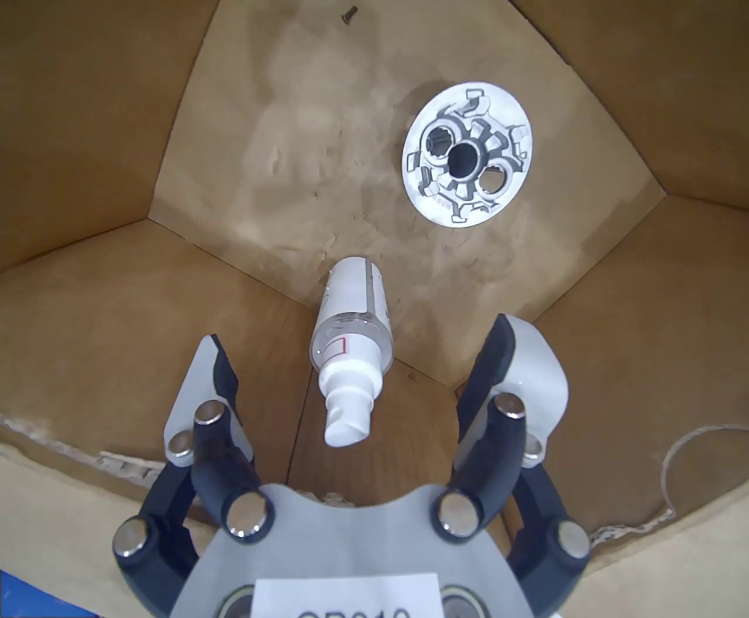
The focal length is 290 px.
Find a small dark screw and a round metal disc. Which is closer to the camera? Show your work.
Small dark screw: pixel (351, 11), depth ≈ 14.0 cm
Round metal disc: pixel (467, 154), depth ≈ 16.4 cm
Comparison: 14.0 < 16.4
Closer to the camera: small dark screw
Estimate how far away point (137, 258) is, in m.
0.162
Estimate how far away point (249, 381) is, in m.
0.146
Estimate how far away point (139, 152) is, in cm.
15.2
